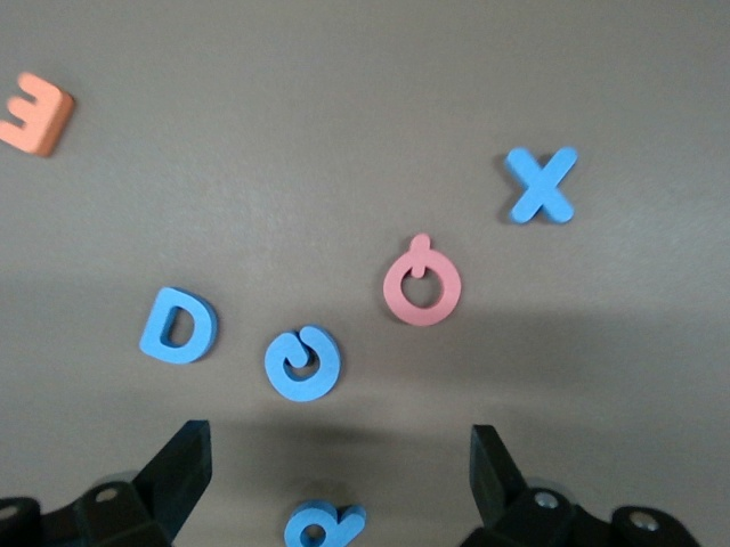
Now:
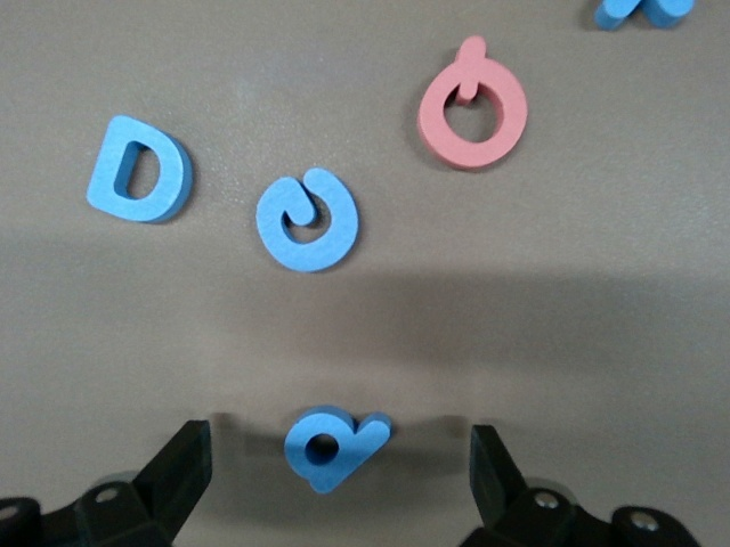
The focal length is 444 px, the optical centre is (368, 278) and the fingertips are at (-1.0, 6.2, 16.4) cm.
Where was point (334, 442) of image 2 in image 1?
[322, 530]
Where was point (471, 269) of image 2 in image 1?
[425, 394]
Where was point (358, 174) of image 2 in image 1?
[341, 328]
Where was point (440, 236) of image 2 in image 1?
[401, 371]
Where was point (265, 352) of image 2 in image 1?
[269, 461]
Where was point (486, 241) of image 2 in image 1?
[435, 374]
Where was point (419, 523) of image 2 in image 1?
out of view
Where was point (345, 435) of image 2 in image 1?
[330, 525]
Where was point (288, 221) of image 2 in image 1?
[288, 365]
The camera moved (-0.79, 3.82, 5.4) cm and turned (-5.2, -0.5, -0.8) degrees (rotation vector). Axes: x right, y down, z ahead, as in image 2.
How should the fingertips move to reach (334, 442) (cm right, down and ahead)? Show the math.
In image 1: (322, 530)
Lens distortion: small, but there's too little parallax to triangulate reliably
Depth ≈ 15.5 cm
Right of the camera = (x - centre x) × depth / focal length = (334 - 368) × 15.5 / 444 = -1.2 cm
Down from the camera = (y - centre y) × depth / focal length = (442 - 278) × 15.5 / 444 = 5.7 cm
From the fingertips = (right, down, depth) - fingertips = (-1.2, 5.7, 15.5) - (-1.0, 6.2, 16.4) = (-0.2, -0.5, -0.9) cm
Would the fingertips close on that exact spot? yes
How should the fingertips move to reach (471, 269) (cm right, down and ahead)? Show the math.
In image 1: (425, 394)
Lens distortion: small
Corrected for the turn = (425, 394) rotated by (5.2, 0.5, 0.8) degrees = (426, 353)
Shift in y = 353 - 269 = 84 px
Pixels from centre = 353 - 278 = 75 px
Depth = (focal length × move down - pixels from centre × move ahead) / shift = (444 × 3.82 - 75 × 5.4) / 84 = (1696.08 - 405) / 84 = 1291.08 / 84 = 15.4 cm
Right of the camera = (x - centre x) × depth / focal length = (471 - 368) × 15.4 / 444 = 3.6 cm
Down from the camera = (y - centre y) × depth / focal length = (269 - 278) × 15.4 / 444 = -0.3 cm
From the fingertips = (right, down, depth) - fingertips = (3.6, -0.3, 15.4) - (-1.0, 6.2, 16.4) = (4.6, -6.5, -1.0) cm
Would the fingertips close on that exact spot? no
